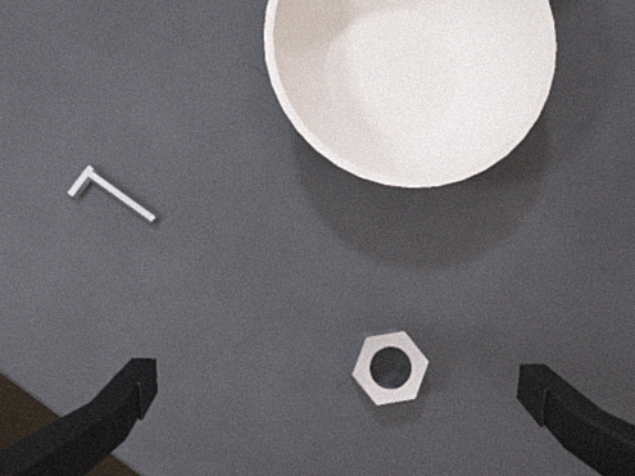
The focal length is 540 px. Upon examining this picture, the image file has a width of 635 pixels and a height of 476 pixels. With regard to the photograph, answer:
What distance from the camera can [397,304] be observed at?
0.221 m

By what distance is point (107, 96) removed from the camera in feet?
0.704

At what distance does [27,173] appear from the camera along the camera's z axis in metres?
0.209

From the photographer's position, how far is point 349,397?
0.709ft

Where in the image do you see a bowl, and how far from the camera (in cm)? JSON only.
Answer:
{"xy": [411, 57], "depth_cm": 22.6}

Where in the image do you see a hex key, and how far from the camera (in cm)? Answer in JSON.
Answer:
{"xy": [112, 191], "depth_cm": 20.8}

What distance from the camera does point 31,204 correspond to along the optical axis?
20.8 centimetres

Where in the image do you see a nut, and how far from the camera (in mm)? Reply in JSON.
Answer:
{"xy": [406, 375], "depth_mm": 211}

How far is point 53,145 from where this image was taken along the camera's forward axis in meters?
0.211

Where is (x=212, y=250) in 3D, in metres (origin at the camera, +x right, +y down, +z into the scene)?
(-0.042, 0.005, 0.215)

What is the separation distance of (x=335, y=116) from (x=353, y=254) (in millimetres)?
56

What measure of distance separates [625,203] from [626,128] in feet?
0.104

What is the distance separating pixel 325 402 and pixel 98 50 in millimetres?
168

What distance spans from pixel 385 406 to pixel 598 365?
9.1 cm

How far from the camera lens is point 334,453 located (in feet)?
0.701

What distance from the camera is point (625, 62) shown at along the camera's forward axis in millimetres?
241

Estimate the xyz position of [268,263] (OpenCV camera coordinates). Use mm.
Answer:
(-20, 10, 217)
